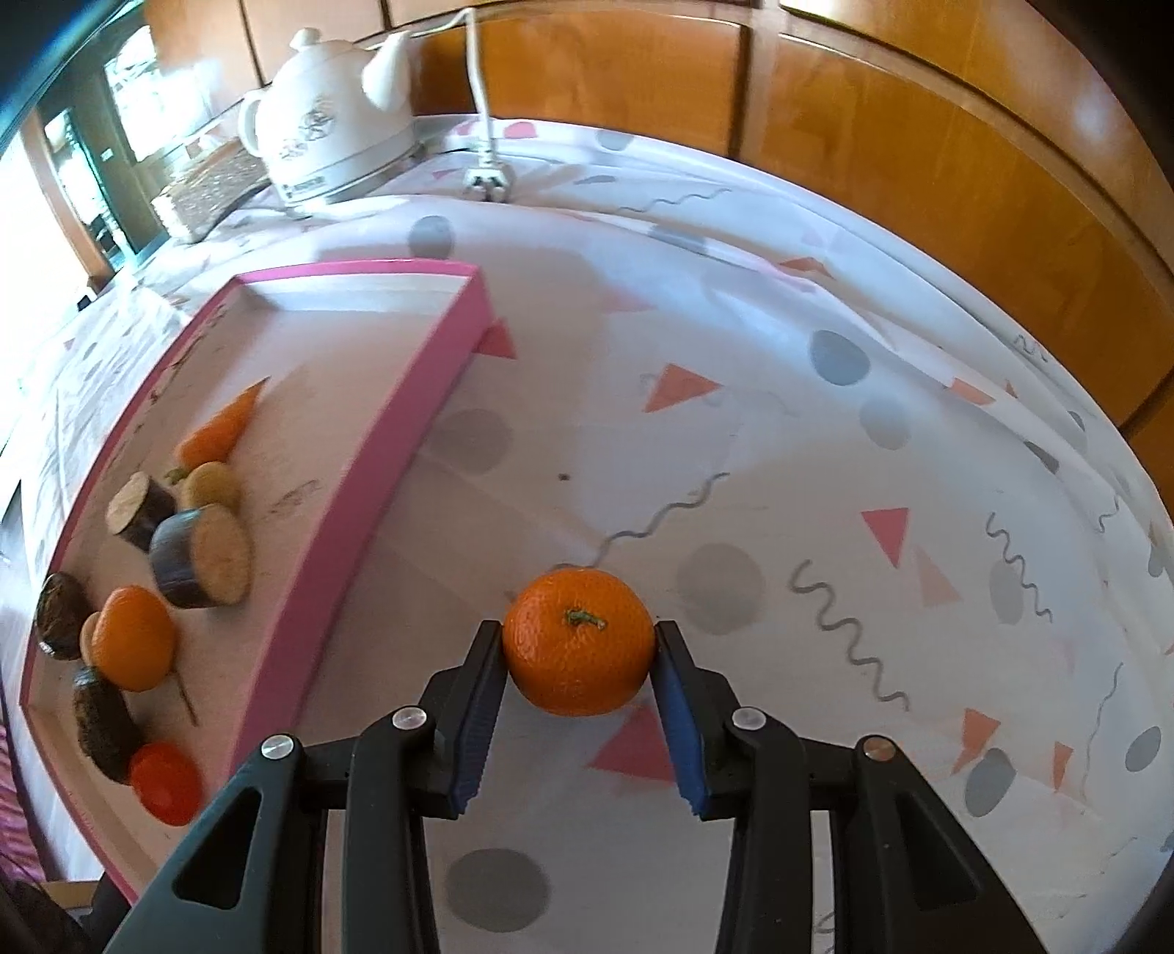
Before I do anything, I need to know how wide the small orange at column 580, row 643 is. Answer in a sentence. The estimated width of the small orange at column 580, row 643 is 0.036 m.
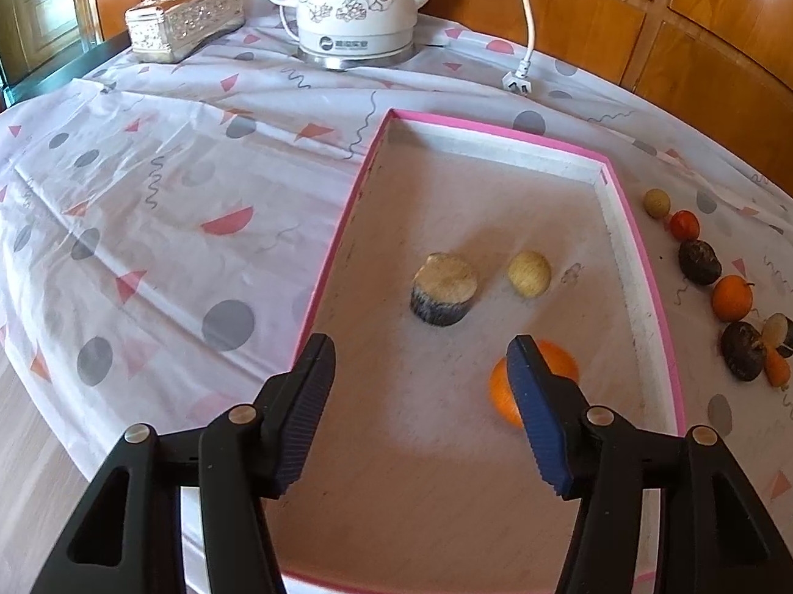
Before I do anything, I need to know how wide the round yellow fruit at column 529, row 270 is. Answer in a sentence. The estimated width of the round yellow fruit at column 529, row 270 is 0.026 m.
